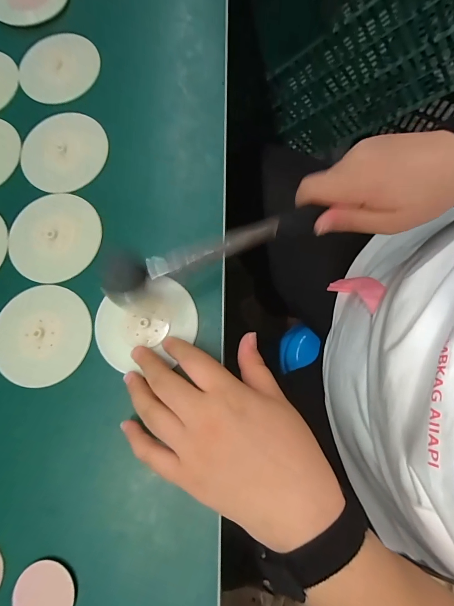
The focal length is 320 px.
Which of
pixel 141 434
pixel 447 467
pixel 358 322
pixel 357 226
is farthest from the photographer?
pixel 358 322

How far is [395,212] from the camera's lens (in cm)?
24.5

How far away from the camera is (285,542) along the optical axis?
0.19 m

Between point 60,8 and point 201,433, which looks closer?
point 201,433

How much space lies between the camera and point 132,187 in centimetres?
31.0

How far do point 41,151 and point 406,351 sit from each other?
37.7cm

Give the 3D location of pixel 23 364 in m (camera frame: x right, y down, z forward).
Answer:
(-0.172, 0.052, 0.270)

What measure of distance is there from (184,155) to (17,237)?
0.17 m

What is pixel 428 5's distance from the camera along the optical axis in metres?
0.47

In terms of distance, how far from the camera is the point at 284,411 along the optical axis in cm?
22.4

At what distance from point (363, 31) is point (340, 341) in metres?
0.50

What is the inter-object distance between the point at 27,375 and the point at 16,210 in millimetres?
157

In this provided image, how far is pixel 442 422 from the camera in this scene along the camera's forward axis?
0.642 ft

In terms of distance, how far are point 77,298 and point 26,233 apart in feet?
0.26

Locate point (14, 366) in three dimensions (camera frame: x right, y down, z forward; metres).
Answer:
(-0.179, 0.053, 0.271)

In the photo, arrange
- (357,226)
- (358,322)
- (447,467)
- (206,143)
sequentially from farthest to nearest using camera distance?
(358,322) → (206,143) → (357,226) → (447,467)

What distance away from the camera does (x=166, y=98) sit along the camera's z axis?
1.080 ft

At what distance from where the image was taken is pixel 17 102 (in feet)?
1.11

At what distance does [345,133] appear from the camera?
0.73 meters

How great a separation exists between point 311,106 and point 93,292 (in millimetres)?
605

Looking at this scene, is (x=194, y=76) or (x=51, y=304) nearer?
(x=51, y=304)

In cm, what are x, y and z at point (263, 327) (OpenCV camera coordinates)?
(8.4, 5.8, 75.1)

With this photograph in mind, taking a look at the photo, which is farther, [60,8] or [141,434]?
[60,8]
